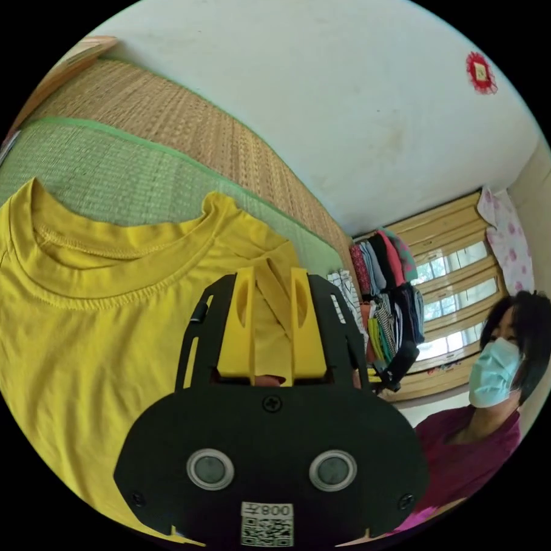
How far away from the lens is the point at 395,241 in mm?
1697

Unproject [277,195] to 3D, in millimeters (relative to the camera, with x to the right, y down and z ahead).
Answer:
(10, -360, 722)

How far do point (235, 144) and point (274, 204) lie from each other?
11.79 inches

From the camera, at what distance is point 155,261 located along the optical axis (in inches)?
9.19

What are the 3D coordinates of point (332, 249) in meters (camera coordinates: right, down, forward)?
(0.429, -0.199, 1.240)

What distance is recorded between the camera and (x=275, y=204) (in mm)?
684

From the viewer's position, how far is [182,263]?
0.28 metres

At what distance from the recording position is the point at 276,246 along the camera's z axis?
1.804 feet

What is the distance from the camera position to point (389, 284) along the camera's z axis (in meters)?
1.74

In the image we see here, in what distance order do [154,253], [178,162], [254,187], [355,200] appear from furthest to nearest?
[355,200] → [254,187] → [178,162] → [154,253]

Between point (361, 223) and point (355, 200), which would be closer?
point (355, 200)

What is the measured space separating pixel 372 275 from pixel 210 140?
77.94 inches

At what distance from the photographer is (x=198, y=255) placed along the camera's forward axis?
0.31 metres

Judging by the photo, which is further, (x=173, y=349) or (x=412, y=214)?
(x=412, y=214)

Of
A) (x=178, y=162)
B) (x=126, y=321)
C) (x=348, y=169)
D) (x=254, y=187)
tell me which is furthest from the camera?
(x=348, y=169)

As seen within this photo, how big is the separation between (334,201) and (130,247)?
1.70 m

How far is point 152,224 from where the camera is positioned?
0.25m

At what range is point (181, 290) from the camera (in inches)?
10.37

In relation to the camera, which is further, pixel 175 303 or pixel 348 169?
pixel 348 169

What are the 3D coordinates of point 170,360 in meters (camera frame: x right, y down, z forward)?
(-0.160, 0.129, 0.210)

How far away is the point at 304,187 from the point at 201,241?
3.562 ft

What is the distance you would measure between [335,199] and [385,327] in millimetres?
1234

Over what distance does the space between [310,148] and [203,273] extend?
1.08 metres
